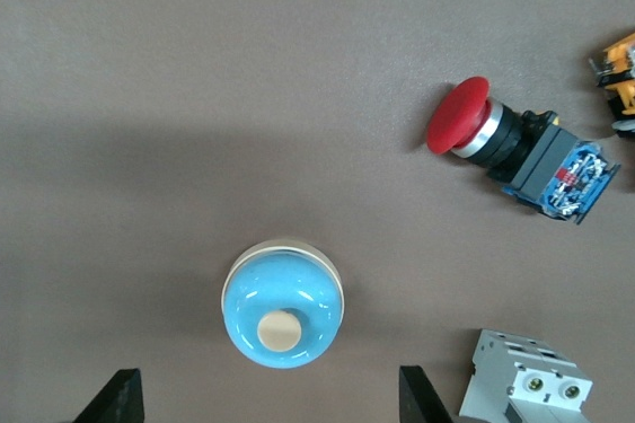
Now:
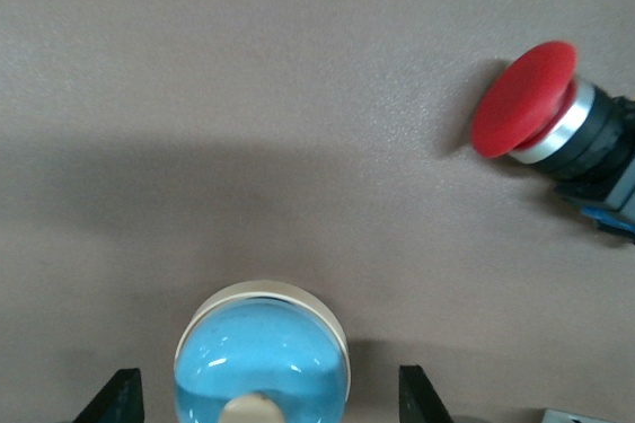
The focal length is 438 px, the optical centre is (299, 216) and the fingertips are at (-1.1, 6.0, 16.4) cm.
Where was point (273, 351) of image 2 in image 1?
[292, 285]
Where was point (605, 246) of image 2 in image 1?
[522, 213]
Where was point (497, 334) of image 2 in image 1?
[448, 276]
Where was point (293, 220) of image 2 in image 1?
[303, 195]
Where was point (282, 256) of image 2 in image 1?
[296, 222]
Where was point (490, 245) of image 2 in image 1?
[442, 213]
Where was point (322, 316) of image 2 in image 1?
[325, 263]
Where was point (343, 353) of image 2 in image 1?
[339, 289]
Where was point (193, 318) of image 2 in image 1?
[233, 266]
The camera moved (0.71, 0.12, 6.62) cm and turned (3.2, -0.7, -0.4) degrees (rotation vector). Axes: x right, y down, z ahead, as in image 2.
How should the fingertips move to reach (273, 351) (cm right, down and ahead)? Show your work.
Same point in image 1: (292, 285)
Lens distortion: small
Without the rotation = (292, 285) rotated by (-3.2, 0.7, 0.4) degrees = (297, 310)
Disparity in y = 310 - 351 = -41 px
Pixels from centre = 310 - 216 = 94 px
Depth = (focal length * move down - pixels from centre * move ahead) / disparity = (438 * 0.12 - 94 * 6.62) / (-41) = (52.56 - 622.28) / (-41) = -569.72 / (-41) = 13.9 cm
Right of the camera = (x - centre x) * depth / focal length = (273 - 299) * 13.9 / 438 = -0.8 cm
Down from the camera = (y - centre y) * depth / focal length = (351 - 216) * 13.9 / 438 = 4.3 cm
Offset = (right, down, depth) - fingertips = (-0.8, 4.3, 13.9) - (-1.1, 6.0, 16.4) = (0.3, -1.7, -2.5) cm
Between the fingers? no
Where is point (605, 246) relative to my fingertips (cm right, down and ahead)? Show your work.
Same point in image 1: (522, 213)
Lens distortion: small
Without the rotation = (522, 213) rotated by (-3.2, 0.7, 0.4) degrees = (529, 239)
Disparity in x = 529 - 605 = -76 px
Pixels from centre = 529 - 299 = 230 px
Depth = (focal length * move right - pixels from centre * move ahead) / disparity = (438 * 0.71 - 230 * 6.62) / (-76) = (310.98 - 1522.6) / (-76) = -1211.62 / (-76) = 15.9 cm
Right of the camera: about 11.3 cm
Down from the camera: about 1.1 cm
Offset = (right, down, depth) - fingertips = (11.3, 1.1, 15.9) - (-1.1, 6.0, 16.4) = (12.4, -4.9, -0.5) cm
Between the fingers? no
